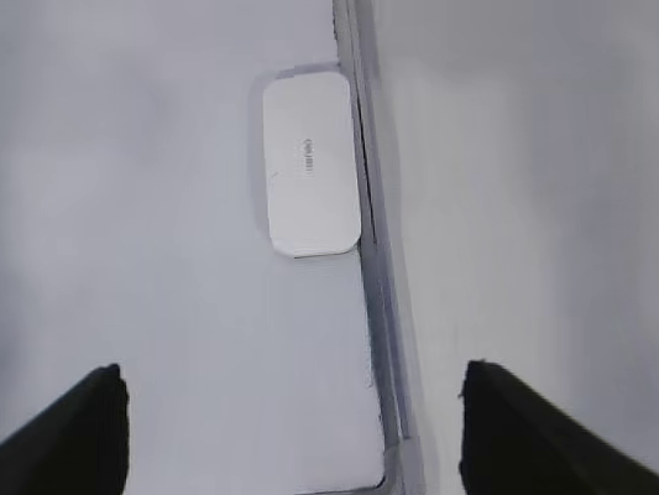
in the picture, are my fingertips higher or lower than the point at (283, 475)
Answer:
higher
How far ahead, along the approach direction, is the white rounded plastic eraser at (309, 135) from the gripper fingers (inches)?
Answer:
12.5 in
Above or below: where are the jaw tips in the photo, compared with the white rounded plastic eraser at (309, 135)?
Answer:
below
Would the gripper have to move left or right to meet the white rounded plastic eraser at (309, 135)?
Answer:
right
